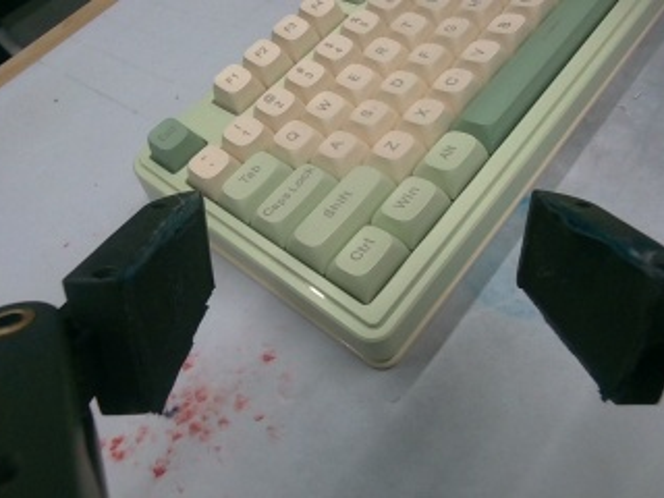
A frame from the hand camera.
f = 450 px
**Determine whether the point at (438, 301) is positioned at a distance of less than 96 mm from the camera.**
nope

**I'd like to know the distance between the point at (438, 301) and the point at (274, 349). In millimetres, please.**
61

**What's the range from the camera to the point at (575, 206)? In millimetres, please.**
93

